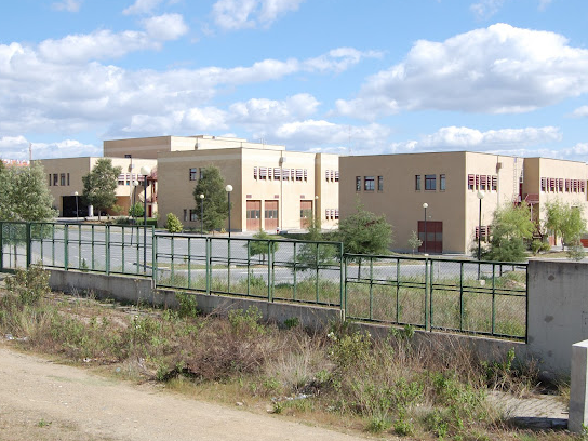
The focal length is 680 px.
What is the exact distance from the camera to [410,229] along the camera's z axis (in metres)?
53.9

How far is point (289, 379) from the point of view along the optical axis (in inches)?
507

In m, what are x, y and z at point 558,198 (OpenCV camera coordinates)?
(23.84, -2.00, 61.32)

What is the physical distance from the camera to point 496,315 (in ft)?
49.0

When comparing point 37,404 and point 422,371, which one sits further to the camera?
point 422,371

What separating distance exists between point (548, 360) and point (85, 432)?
9.22m

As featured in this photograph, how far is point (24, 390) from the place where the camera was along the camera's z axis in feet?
38.3

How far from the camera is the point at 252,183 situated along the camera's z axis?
7052 cm

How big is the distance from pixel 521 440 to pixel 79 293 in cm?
1774

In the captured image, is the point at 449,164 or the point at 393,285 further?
the point at 449,164

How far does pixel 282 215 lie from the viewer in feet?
242

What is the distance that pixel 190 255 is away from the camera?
20888 millimetres

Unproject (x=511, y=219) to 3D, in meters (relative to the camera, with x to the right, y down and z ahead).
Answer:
(15.35, -0.04, 47.89)

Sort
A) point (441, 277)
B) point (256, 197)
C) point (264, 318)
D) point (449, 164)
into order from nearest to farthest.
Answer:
1. point (441, 277)
2. point (264, 318)
3. point (449, 164)
4. point (256, 197)

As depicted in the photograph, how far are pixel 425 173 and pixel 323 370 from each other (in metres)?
41.8

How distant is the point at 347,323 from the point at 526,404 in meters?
5.37

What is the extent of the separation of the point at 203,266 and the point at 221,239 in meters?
1.21

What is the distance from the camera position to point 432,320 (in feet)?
51.1

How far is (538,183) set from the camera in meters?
58.5

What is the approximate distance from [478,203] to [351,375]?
1662 inches

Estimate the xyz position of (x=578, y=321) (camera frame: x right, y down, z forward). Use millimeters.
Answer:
(5662, 2009, 13526)

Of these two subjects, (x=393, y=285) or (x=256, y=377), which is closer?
(x=256, y=377)

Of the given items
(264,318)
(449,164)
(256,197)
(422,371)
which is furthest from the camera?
(256,197)
